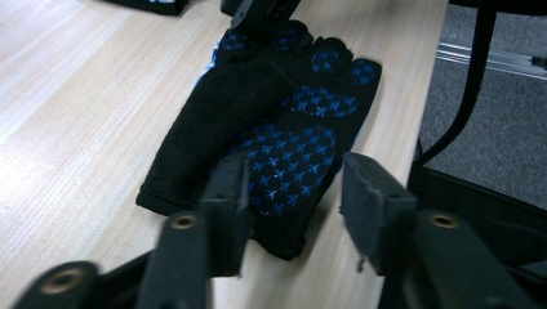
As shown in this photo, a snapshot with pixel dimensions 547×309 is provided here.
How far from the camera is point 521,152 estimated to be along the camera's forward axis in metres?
0.826

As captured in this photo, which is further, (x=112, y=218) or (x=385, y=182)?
(x=112, y=218)

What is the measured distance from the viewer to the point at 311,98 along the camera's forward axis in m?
0.135

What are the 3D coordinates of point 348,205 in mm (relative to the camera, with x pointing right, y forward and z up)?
(24, 88, -16)

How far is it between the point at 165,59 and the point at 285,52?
7.2cm

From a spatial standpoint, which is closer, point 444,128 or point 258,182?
point 258,182

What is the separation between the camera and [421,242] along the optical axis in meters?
0.064

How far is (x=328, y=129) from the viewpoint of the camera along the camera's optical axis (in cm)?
12.5

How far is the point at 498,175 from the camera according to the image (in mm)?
797

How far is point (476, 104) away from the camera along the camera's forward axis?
91.4cm

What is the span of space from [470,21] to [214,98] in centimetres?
135.1

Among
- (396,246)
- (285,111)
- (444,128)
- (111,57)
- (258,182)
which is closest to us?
(396,246)

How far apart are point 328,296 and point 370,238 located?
0.041 m

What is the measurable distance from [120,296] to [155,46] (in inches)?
6.03

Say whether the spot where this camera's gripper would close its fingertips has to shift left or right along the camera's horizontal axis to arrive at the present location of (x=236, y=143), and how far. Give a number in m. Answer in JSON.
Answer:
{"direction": "left", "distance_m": 0.026}

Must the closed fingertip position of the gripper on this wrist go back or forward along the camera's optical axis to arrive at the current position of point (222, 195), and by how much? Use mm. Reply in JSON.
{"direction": "back", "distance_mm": 42}

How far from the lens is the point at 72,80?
162 millimetres

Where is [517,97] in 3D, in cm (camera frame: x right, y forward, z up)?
(80.7, 91.8, 19.0)

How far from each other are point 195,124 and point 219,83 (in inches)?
0.93

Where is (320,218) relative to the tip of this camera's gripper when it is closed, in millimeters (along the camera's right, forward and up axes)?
(10, 2, -19)

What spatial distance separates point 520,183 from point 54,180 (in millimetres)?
1033

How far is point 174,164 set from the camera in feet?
0.385

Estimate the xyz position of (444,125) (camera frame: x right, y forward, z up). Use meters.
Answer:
(0.541, 0.883, 0.093)

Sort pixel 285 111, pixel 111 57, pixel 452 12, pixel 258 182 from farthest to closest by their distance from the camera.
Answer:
pixel 452 12 → pixel 111 57 → pixel 285 111 → pixel 258 182

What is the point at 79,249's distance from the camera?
115 millimetres

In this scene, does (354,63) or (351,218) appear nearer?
(351,218)

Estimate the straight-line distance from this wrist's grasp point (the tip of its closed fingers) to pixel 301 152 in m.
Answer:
0.010
